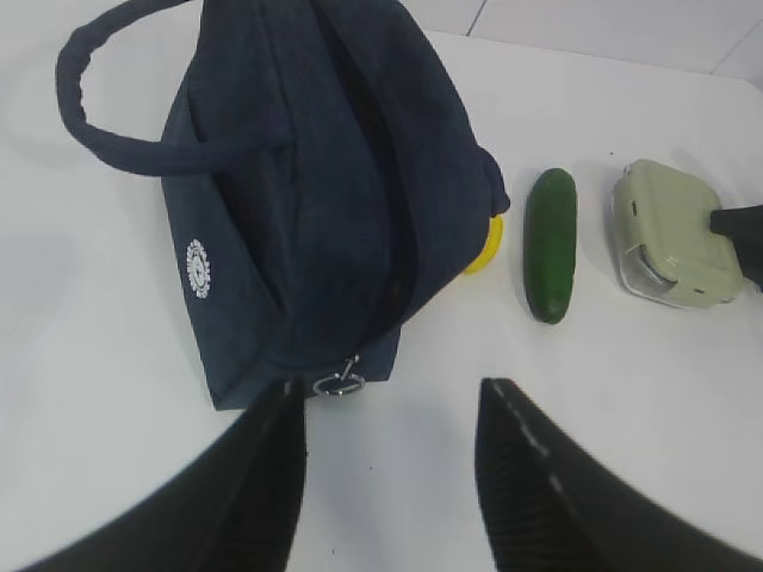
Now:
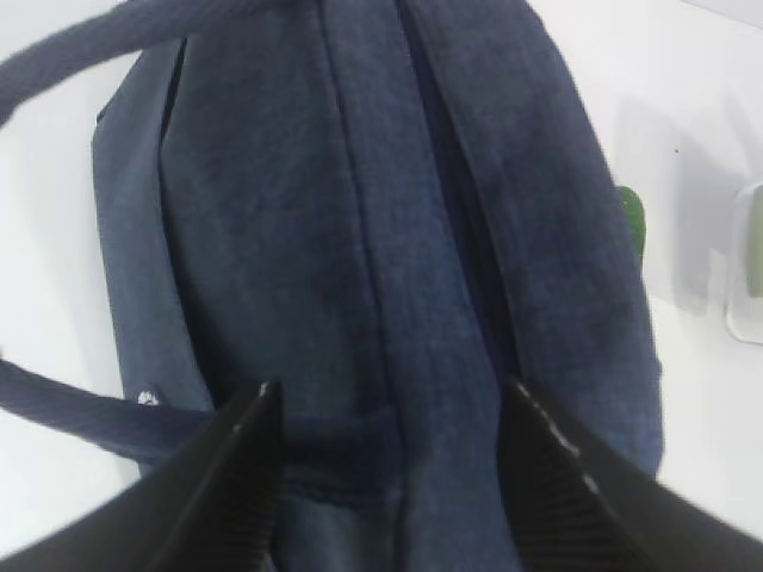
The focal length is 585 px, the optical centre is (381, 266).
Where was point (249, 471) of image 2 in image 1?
on the gripper
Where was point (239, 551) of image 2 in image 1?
on the gripper
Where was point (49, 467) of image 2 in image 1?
[141, 280]
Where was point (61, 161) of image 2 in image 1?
[146, 133]
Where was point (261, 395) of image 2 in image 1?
on the gripper
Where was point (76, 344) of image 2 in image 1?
[156, 220]
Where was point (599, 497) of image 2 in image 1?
on the gripper
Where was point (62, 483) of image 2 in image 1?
[148, 288]
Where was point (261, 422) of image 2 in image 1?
on the gripper
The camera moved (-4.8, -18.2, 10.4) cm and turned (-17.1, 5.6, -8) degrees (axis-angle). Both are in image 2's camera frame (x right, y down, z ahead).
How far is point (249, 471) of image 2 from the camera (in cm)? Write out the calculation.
In image 1: it moves with the camera, so can't triangulate
Depth ~ 9.4 cm
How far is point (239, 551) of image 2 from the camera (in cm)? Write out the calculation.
In image 1: it moves with the camera, so can't triangulate
Depth ~ 8.9 cm
